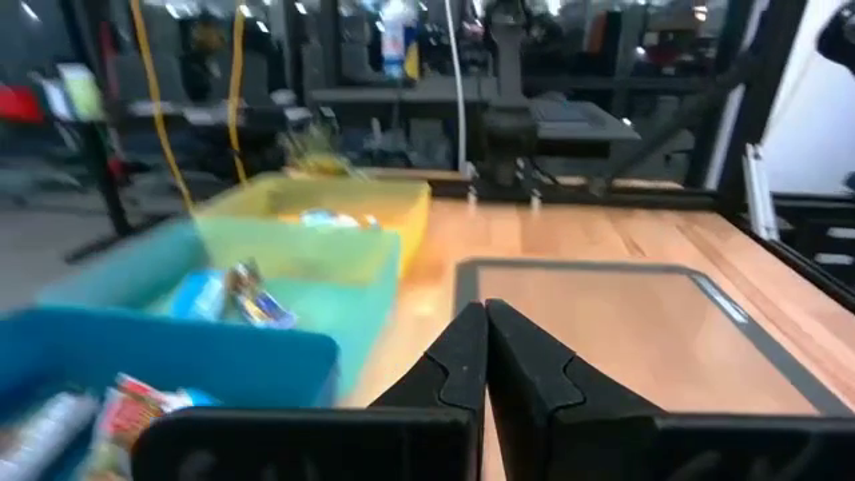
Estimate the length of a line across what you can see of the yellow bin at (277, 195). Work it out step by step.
Actual size ~ 26.5 cm
Opposite edges: (250, 180), (423, 231)
Size in the image = sqrt((423 - 250)**2 + (231 - 180)**2) = 180 px
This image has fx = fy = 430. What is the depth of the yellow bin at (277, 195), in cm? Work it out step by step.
Depth = focal length * actual size / size in the image = 430 * 26.5 / 180 = 63.3 cm
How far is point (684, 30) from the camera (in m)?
2.980
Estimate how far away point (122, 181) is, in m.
3.665
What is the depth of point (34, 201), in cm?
350.3
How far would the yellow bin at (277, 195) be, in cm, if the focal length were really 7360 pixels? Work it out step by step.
Depth = focal length * actual size / size in the image = 7360 * 26.5 / 180 = 1083.6 cm
